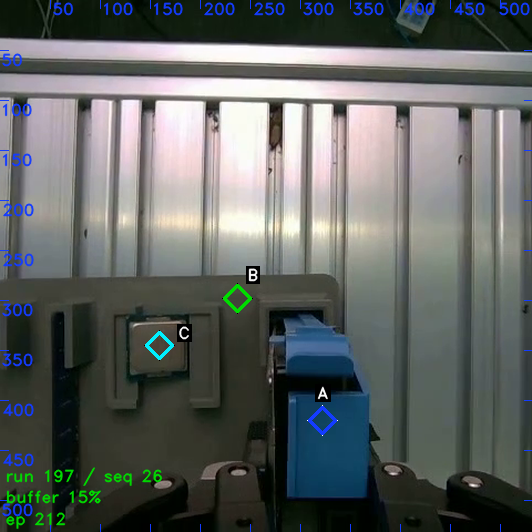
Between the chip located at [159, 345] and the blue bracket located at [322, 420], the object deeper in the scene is the chip.
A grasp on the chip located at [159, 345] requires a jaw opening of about 1.3 inches.
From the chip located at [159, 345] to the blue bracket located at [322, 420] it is 6.4 inches.
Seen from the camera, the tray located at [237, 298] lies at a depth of 10.3 inches.
